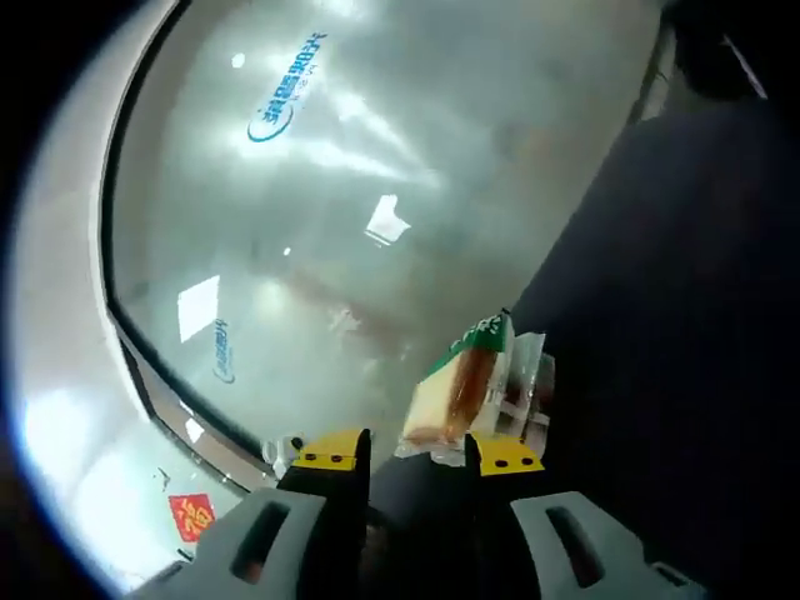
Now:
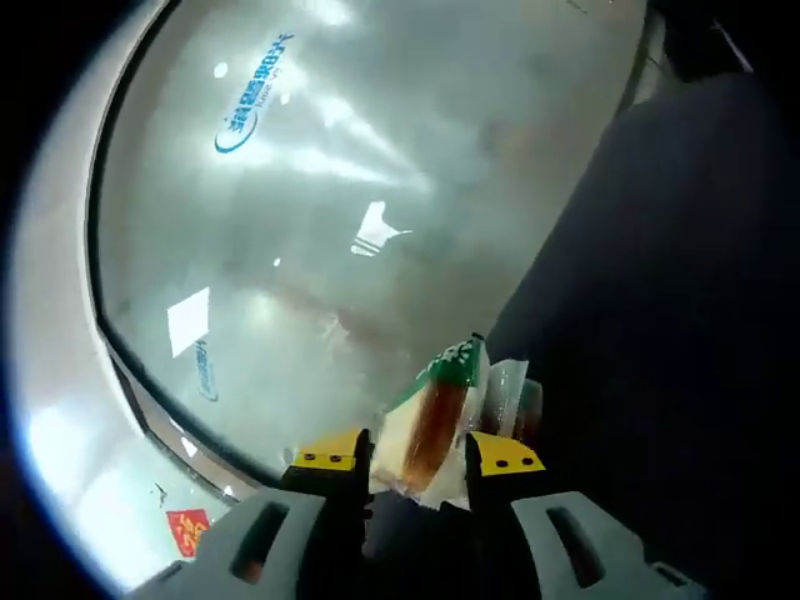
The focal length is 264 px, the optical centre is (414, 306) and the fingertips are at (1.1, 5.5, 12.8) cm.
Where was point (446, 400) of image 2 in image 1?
[480, 364]
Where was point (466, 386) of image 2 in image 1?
[496, 352]
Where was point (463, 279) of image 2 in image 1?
[472, 276]
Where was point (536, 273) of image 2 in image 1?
[543, 276]
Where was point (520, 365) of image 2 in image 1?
[538, 338]
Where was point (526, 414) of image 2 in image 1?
[542, 385]
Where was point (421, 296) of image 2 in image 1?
[431, 290]
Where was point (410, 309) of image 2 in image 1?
[422, 302]
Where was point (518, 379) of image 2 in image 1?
[536, 351]
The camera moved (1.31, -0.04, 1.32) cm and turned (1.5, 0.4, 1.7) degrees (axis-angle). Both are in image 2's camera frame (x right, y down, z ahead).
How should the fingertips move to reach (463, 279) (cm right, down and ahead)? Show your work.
In image 1: (472, 276)
Lens distortion: small
Corrected for the turn = (472, 276) rotated by (-1.5, -0.4, -1.7) degrees = (469, 281)
Disparity in x = 469 - 463 = 6 px, too small to triangulate
Estimated depth: about 36.8 cm
Right of the camera = (x - centre x) * depth / focal length = (463 - 414) * 36.8 / 264 = 6.8 cm
Down from the camera = (y - centre y) * depth / focal length = (279 - 306) * 36.8 / 264 = -3.8 cm
Offset = (right, down, depth) - fingertips = (6.8, -3.8, 36.8) - (1.1, 5.5, 12.8) = (5.7, -9.3, 24.0) cm
Would closing now pinch that exact spot? no
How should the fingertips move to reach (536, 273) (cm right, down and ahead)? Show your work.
In image 1: (543, 276)
Lens distortion: small
Corrected for the turn = (543, 276) rotated by (-1.5, -0.4, -1.7) degrees = (540, 279)
Disparity in y = 279 - 273 = 6 px, too small to triangulate
Estimated depth: about 31.3 cm
Right of the camera: about 15.7 cm
Down from the camera: about -4.3 cm
Offset = (right, down, depth) - fingertips = (15.7, -4.3, 31.3) - (1.1, 5.5, 12.8) = (14.6, -9.8, 18.5) cm
Would closing now pinch that exact spot? no
